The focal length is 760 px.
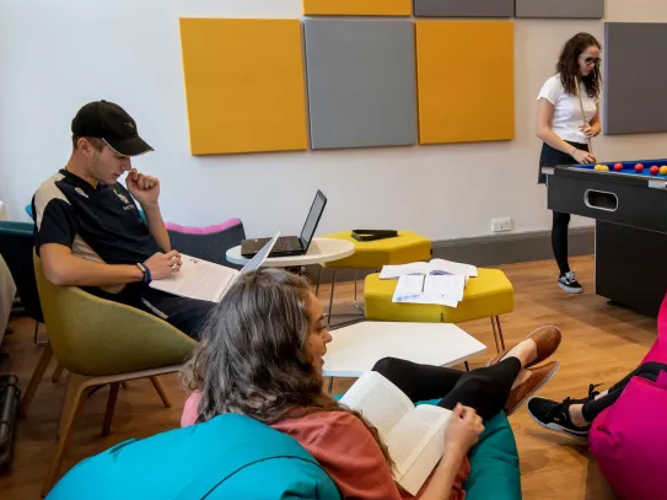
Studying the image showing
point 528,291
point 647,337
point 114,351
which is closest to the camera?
point 114,351

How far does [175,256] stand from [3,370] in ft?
4.82

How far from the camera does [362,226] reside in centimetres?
528

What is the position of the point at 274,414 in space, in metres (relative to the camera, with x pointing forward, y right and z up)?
(1.45, -0.11, -0.31)

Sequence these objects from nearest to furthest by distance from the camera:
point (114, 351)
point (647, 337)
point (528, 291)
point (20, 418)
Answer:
point (114, 351) → point (20, 418) → point (647, 337) → point (528, 291)

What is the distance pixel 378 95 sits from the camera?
512cm

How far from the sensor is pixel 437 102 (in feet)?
17.3

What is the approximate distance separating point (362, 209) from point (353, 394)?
3.32 meters

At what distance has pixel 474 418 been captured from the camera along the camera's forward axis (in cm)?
200

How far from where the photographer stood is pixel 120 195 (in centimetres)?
292

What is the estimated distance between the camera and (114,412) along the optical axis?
3211 mm

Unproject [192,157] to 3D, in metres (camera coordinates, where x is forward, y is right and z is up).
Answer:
(4.90, -0.89, 0.58)

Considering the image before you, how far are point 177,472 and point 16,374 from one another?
268cm

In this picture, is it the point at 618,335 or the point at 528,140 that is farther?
the point at 528,140

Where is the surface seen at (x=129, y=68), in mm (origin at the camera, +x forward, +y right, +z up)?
(4709, -1227, 1096)

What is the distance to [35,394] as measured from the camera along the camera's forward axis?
341cm

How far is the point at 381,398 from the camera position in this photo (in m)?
2.03

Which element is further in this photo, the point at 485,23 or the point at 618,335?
the point at 485,23

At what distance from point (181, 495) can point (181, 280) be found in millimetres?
1517

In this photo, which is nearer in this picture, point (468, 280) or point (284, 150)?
point (468, 280)

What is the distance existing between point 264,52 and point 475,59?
58.2 inches

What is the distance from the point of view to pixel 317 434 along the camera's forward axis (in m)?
1.43

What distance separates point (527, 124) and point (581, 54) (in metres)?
0.98
